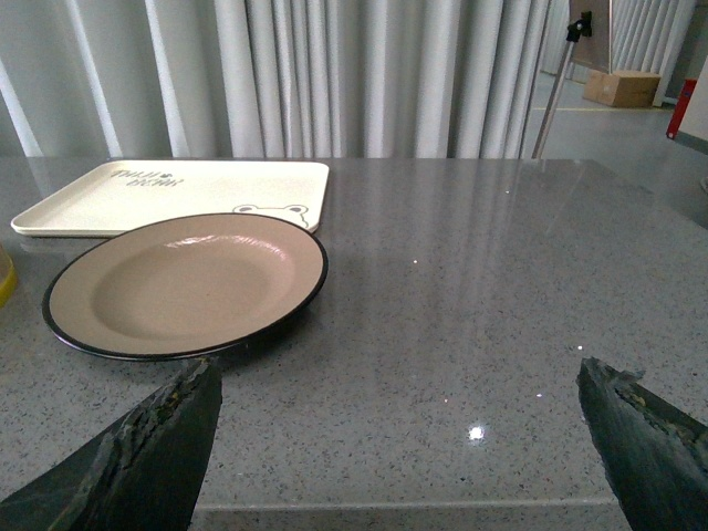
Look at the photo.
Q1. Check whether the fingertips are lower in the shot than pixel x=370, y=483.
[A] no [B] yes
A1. [A] no

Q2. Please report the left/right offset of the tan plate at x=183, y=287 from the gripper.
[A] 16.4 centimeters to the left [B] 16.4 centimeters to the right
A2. [A] 16.4 centimeters to the left

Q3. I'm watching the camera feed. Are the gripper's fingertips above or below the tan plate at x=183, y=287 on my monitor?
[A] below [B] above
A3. [A] below

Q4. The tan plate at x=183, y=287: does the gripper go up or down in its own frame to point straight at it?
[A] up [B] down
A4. [B] down

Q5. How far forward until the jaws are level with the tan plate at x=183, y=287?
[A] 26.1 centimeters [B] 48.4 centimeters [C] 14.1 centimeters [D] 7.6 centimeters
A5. [A] 26.1 centimeters

